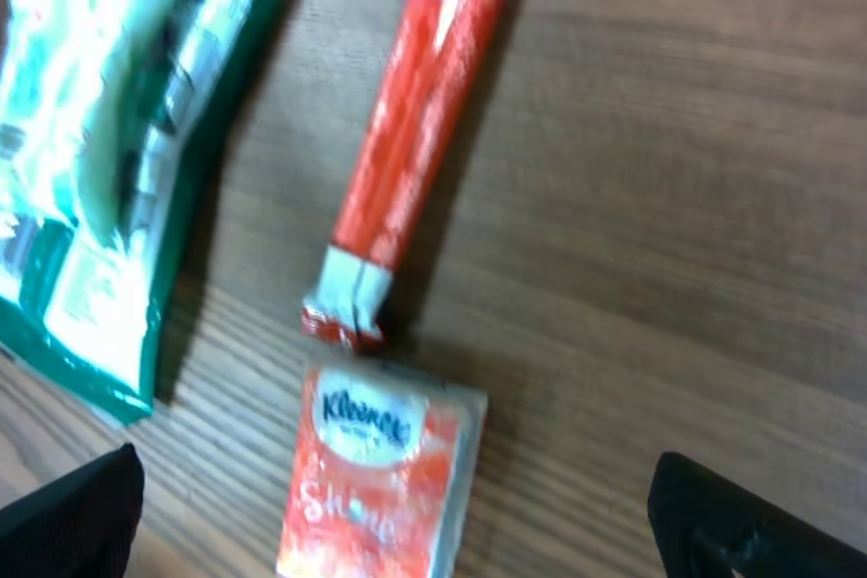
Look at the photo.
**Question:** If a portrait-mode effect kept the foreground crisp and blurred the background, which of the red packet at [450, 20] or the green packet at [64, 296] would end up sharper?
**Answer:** The red packet.

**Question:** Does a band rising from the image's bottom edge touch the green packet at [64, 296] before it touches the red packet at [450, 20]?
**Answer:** Yes.

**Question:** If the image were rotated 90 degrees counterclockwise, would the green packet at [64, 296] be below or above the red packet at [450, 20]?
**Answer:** Below.

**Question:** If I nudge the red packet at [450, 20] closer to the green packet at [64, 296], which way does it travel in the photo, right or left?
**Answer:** Left.

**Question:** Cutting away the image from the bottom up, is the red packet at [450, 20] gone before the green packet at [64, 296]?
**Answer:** No.

